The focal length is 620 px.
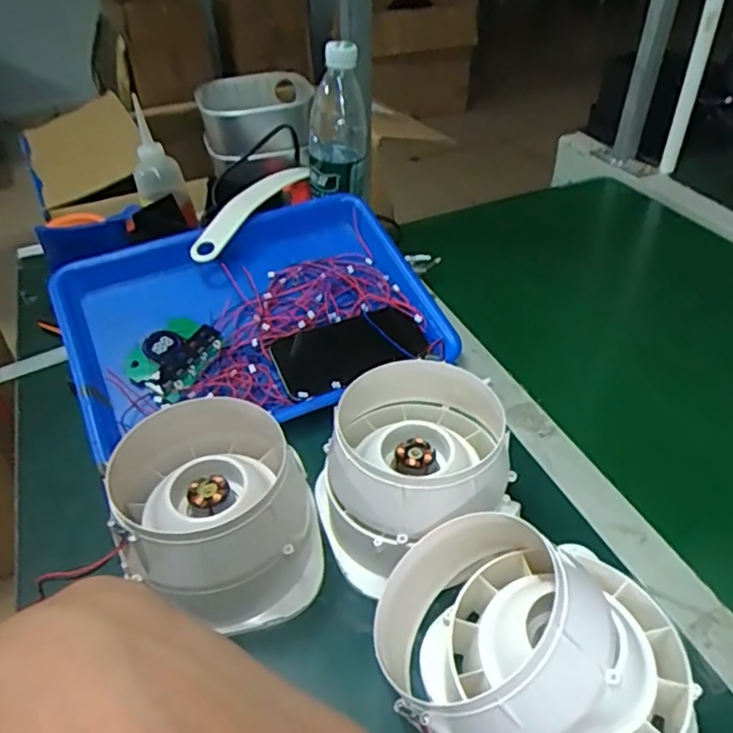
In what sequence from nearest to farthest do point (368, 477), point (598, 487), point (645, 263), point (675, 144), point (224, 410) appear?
point (368, 477), point (224, 410), point (598, 487), point (675, 144), point (645, 263)

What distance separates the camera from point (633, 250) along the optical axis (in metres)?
1.008

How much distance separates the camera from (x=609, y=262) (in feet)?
3.393

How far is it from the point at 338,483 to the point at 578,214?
0.724 meters

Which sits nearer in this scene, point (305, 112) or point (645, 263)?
point (305, 112)

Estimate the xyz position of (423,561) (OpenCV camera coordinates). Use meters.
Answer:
(0.036, 0.123, 0.390)

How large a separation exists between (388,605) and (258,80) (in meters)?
0.715

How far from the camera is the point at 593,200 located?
37.63 inches

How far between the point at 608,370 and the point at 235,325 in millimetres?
752

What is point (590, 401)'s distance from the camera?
1.130 meters

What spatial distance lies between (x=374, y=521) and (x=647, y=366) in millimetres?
802

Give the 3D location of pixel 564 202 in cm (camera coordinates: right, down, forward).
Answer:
(30.5, -25.2, 95.5)

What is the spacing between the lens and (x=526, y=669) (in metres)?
0.287

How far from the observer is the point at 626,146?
92.3cm

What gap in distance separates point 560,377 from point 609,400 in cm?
9.5

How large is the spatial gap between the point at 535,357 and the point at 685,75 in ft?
1.630

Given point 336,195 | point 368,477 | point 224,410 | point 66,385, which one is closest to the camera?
point 368,477

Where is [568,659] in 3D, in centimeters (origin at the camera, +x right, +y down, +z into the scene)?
(9.6, 13.9, 29.5)

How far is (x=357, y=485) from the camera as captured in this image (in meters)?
0.401

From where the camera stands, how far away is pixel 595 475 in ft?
1.644

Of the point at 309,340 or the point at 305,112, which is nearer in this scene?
the point at 309,340

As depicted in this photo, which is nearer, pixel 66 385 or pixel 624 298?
pixel 66 385

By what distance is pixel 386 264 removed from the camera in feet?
2.185
